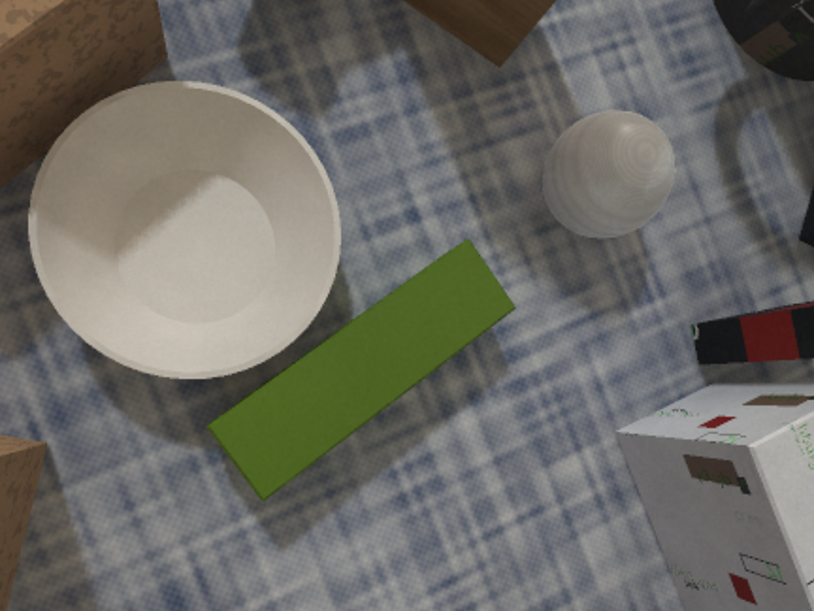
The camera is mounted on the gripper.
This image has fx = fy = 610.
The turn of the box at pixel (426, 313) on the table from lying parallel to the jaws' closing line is 38°.
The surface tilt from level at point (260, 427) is 0°.
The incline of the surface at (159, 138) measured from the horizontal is 52°.
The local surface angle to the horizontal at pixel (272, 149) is 54°.
